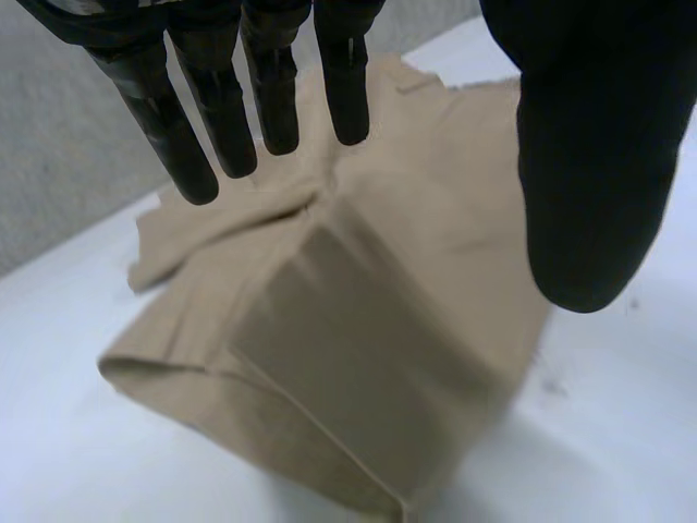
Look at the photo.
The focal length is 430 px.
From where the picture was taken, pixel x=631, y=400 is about 16.0 centimeters away.
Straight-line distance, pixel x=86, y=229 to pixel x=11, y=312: 21.4 centimeters.
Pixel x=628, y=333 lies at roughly 18.2 centimeters from the camera.
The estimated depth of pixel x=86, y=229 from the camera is 66.0 centimeters.
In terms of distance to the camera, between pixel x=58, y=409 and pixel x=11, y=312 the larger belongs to pixel x=11, y=312.
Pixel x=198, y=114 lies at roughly 69.3 centimeters from the camera.
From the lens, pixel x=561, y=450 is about 15.4 centimeters away.
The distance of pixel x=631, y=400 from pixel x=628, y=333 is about 3.4 centimeters.
